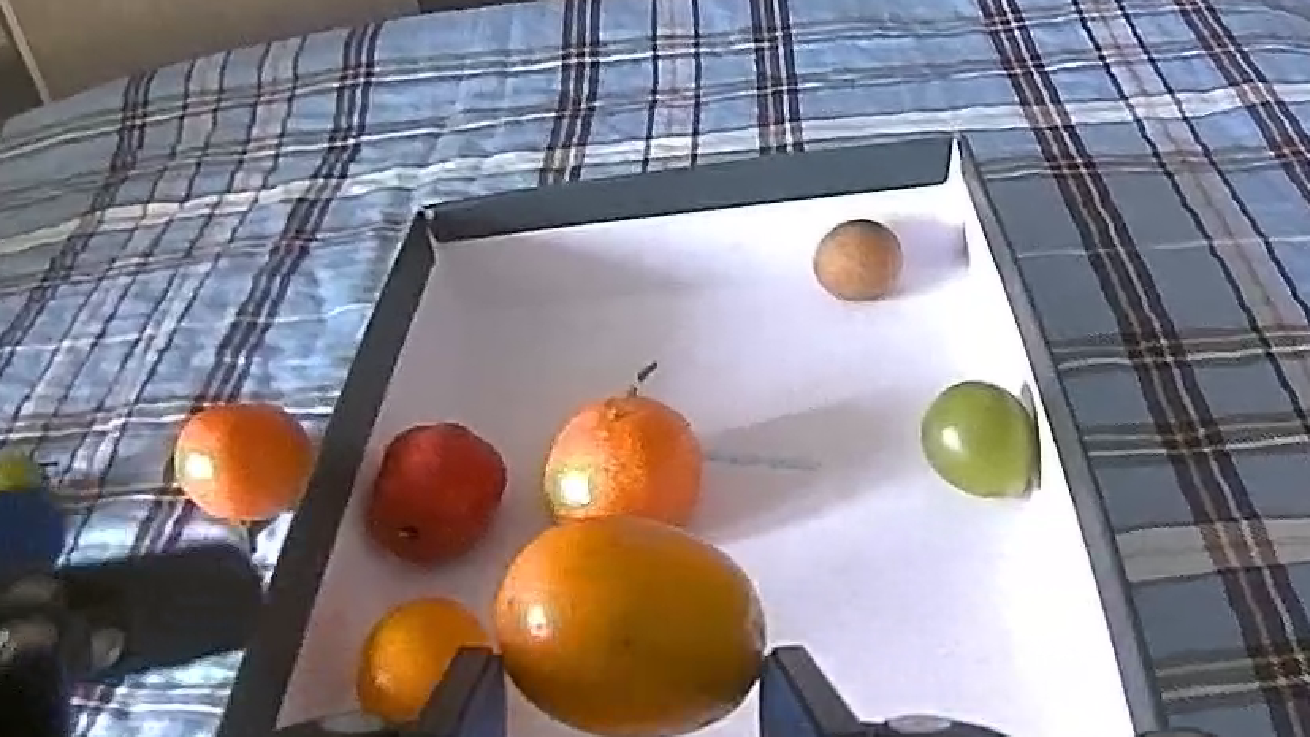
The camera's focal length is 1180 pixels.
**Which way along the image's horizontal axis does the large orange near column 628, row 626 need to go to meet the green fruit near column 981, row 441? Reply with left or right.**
Right.

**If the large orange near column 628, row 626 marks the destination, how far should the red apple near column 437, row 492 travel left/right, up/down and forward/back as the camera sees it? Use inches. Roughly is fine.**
2 inches right, 0 inches down and 6 inches back.

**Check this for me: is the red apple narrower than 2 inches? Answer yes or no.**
Yes.

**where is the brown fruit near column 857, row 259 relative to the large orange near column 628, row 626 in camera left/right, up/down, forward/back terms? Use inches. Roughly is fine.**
3 inches right, 3 inches up and 8 inches forward.

